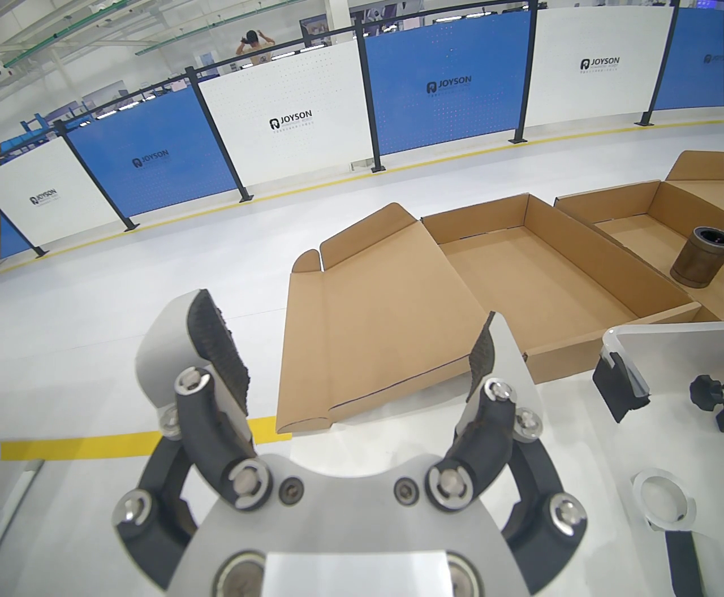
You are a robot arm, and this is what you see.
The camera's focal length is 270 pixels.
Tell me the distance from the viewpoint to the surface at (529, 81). about 230.0 cm
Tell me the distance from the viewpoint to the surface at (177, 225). about 257.9 cm
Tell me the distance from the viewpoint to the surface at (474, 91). about 233.6 cm
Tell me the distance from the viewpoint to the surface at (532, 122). about 255.7 cm
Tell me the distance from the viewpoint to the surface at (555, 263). about 42.6 cm
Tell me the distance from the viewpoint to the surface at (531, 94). about 239.0 cm
